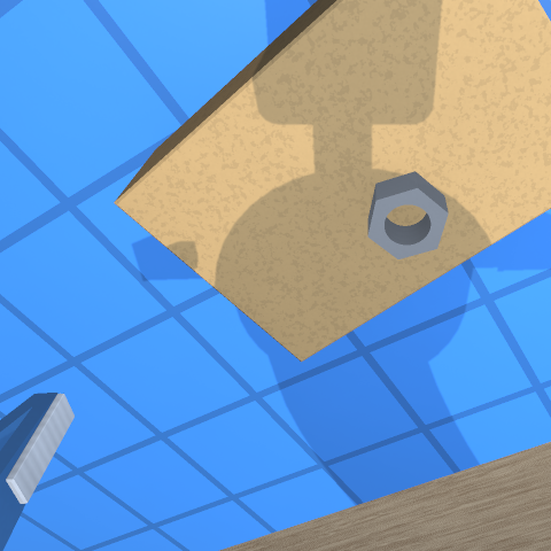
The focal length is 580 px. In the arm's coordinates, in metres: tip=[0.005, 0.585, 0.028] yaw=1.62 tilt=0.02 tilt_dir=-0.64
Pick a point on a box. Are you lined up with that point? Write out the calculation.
Box: at (357, 129)
Going straight down, the gripper lands at: (379, 168)
Offset right in the image ≈ -0.004 m
Offset up in the image ≈ 0.011 m
Image right, in the arm's axes = (cos(yaw), sin(yaw)) = (cos(1.62), sin(1.62)) = (-0.049, 0.999)
Image up, in the arm's axes = (-sin(yaw), cos(yaw)) = (-0.999, -0.049)
Move = offset right · image right + offset up · image up = -0.004 · (-0.049, 0.999) + 0.011 · (-0.999, -0.049) = (-0.011, -0.005) m
Target = tip + move = (0.005, 0.585) + (-0.011, -0.005) = (-0.006, 0.580) m
Length of the move = √((-0.011)² + (-0.005)²) = 0.012 m
Lined up (within 0.02 m)? 0.012 < 0.02, so yes
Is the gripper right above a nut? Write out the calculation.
Nut: at (413, 233)
Going straight down, the gripper lands at: (379, 168)
Offset right in the image ≈ 0.009 m
Offset up in the image ≈ -0.017 m
Image right, in the arm's axes = (cos(yaw), sin(yaw)) = (cos(1.62), sin(1.62)) = (-0.049, 0.999)
Image up, in the arm's axes = (-sin(yaw), cos(yaw)) = (-0.999, -0.049)
Move = offset right · image right + offset up · image up = 0.009 · (-0.049, 0.999) + (-0.017) · (-0.999, -0.049) = (0.017, 0.010) m
Target = tip + move = (0.005, 0.585) + (0.017, 0.010) = (0.022, 0.595) m
Length of the move = √(0.017² + 0.010²) = 0.01972 m
Lined up (within 0.02 m)? 0.01972 < 0.02, so yes
